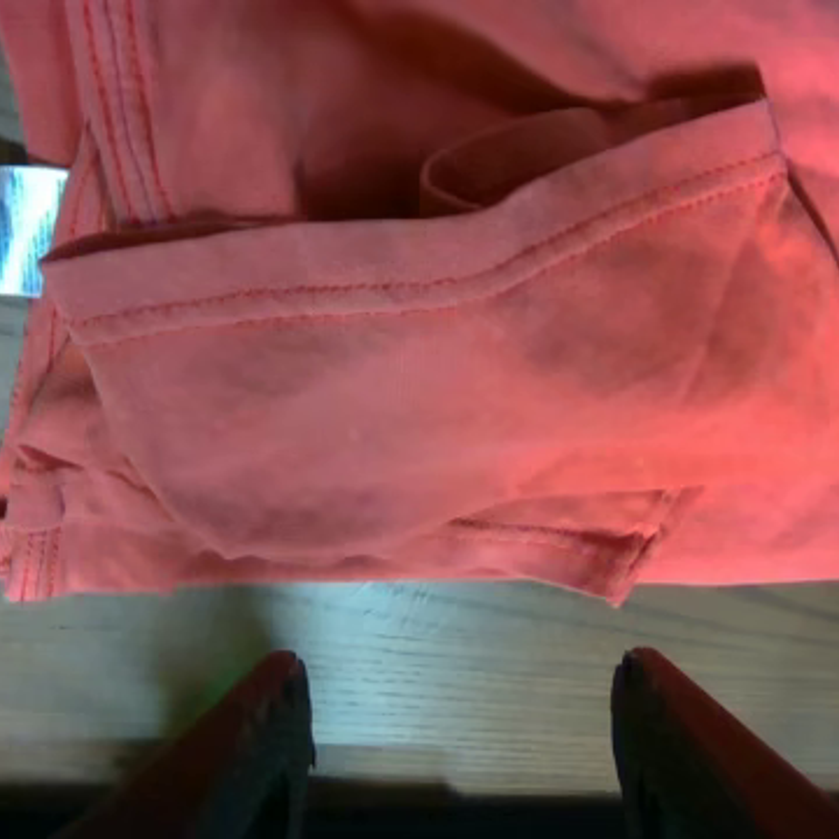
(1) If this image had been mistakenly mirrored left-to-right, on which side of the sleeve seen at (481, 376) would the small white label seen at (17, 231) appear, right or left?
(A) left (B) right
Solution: B
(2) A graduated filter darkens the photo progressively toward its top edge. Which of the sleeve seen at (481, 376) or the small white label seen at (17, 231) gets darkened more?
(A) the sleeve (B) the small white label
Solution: B
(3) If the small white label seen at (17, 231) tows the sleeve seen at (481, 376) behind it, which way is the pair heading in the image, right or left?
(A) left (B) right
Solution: A
